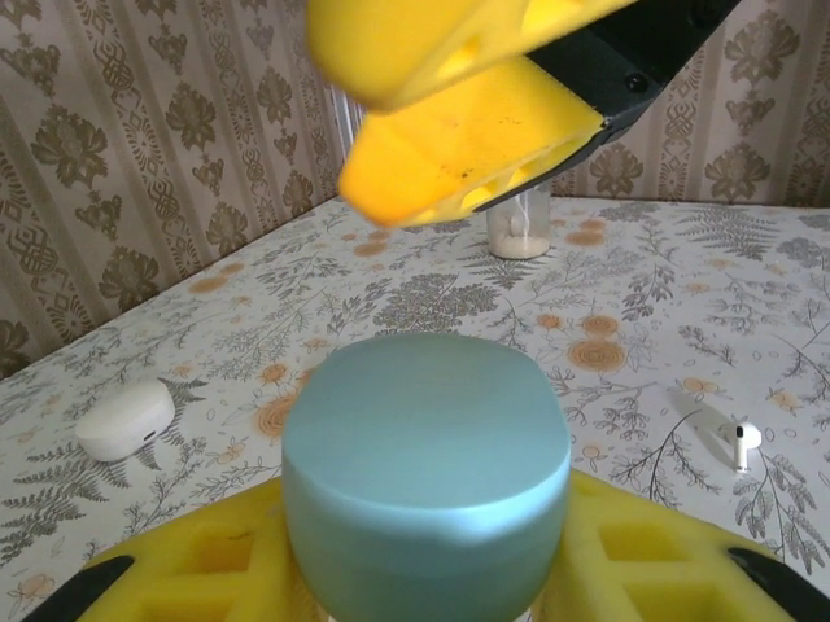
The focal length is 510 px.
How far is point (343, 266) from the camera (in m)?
0.553
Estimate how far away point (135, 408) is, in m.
0.327
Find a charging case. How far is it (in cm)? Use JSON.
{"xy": [131, 417], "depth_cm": 32.2}
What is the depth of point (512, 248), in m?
0.511
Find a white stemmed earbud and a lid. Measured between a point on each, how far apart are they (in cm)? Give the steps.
White stemmed earbud: pixel (747, 434), depth ≈ 26.6 cm
Lid: pixel (428, 421), depth ≈ 6.8 cm
Offset across the image ≈ 18.1 cm
Depth offset = 26.6 - 6.8 = 19.8 cm
Total distance = √(offset across the image² + depth offset²) = √(18.1² + 19.8²) = 26.8 cm
